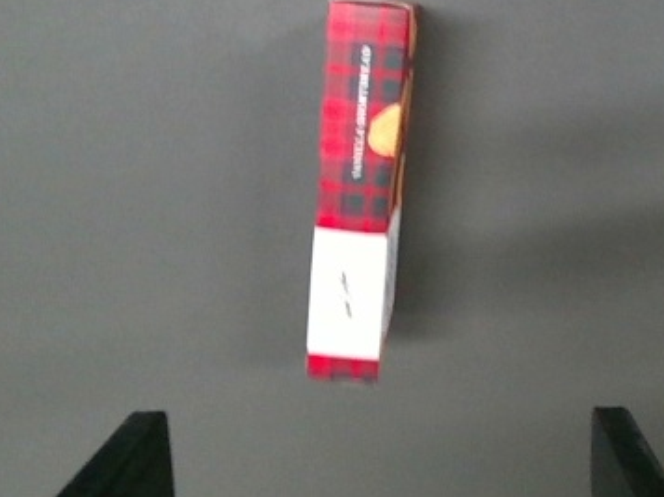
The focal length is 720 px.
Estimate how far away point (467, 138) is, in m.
0.48
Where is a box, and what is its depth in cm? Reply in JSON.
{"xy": [369, 32], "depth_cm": 36.4}
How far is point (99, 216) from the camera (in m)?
0.50
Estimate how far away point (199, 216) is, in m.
0.49
